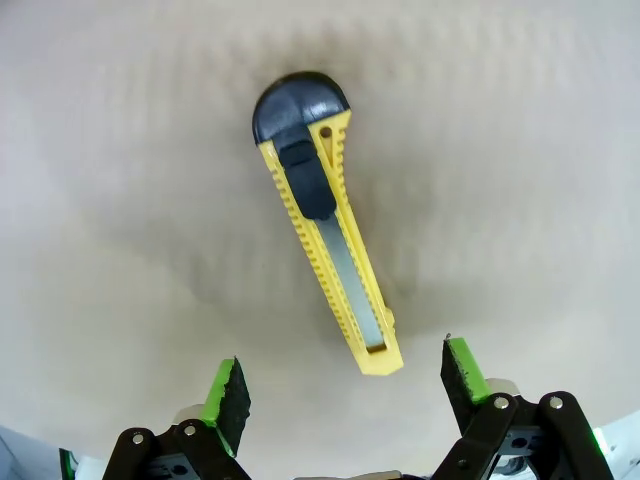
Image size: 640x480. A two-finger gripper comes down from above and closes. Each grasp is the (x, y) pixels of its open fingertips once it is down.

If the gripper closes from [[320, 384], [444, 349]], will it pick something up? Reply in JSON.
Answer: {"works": false, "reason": "slips"}

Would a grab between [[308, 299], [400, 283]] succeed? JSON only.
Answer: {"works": true}

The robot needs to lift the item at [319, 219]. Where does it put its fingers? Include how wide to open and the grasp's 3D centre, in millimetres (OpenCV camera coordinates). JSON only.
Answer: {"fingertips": [[283, 260], [391, 236]], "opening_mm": 48, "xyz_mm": [8, 2, 154]}

